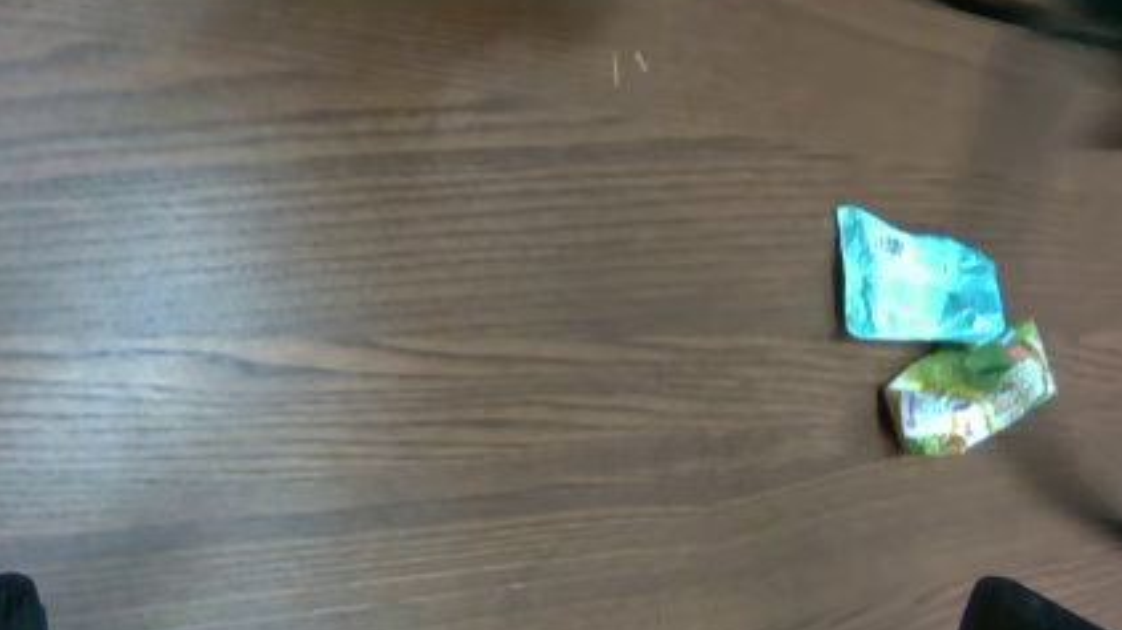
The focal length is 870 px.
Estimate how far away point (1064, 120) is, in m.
0.690
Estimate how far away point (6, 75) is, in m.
0.322
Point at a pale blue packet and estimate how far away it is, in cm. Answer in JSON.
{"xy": [923, 299], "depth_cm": 54.5}
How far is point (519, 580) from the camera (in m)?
0.405
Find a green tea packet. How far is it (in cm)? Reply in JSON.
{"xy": [966, 392], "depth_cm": 53.2}
